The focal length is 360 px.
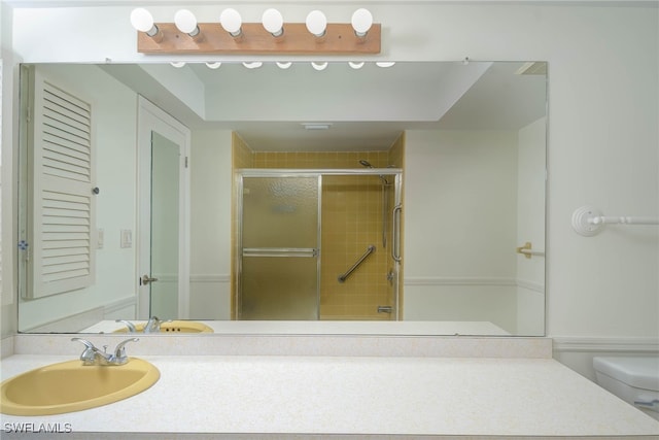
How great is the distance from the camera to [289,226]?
61.4 inches

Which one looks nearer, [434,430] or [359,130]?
[434,430]

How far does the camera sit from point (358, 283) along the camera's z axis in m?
1.54

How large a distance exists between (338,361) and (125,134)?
1.28m

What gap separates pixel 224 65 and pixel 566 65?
54.5 inches

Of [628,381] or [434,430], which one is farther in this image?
[628,381]

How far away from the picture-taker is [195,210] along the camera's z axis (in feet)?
5.08

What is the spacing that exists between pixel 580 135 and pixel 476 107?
0.42 metres

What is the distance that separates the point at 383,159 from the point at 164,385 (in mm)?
1167

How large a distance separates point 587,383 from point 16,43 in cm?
249

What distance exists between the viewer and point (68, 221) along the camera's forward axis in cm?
146

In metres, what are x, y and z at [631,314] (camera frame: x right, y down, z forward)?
(1.23, 0.38, 1.48)

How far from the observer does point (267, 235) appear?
1543 mm

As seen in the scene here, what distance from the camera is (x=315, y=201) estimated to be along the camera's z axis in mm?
1565

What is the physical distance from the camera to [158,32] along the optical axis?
56.3 inches

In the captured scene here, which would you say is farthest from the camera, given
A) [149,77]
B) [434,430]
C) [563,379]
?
[149,77]

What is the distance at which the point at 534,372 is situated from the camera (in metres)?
1.32

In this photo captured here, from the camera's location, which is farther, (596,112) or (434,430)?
(596,112)

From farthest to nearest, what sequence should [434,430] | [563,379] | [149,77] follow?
[149,77], [563,379], [434,430]

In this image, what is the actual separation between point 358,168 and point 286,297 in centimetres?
63

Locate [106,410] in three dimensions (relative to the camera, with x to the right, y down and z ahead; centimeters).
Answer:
(-63, 53, 102)

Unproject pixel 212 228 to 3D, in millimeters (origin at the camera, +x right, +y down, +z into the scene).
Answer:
(-495, 35, 1545)

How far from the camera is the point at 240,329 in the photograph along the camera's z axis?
151 centimetres
